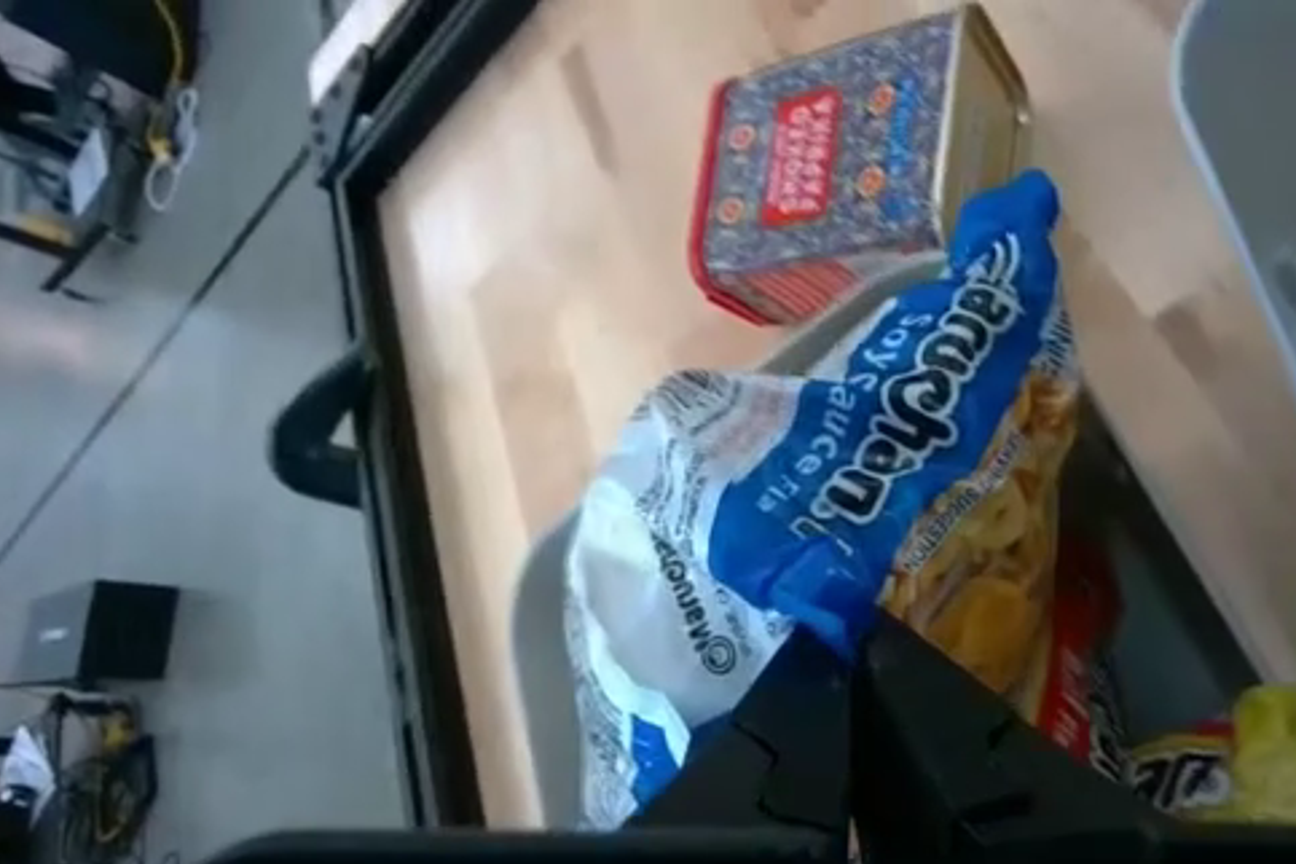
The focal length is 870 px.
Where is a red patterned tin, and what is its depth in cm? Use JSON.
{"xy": [849, 156], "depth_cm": 22.0}
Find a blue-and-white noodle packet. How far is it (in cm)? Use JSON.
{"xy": [817, 497], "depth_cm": 10.9}
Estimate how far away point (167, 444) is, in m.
2.999
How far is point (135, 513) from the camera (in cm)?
302.6
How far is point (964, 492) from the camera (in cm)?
11.5
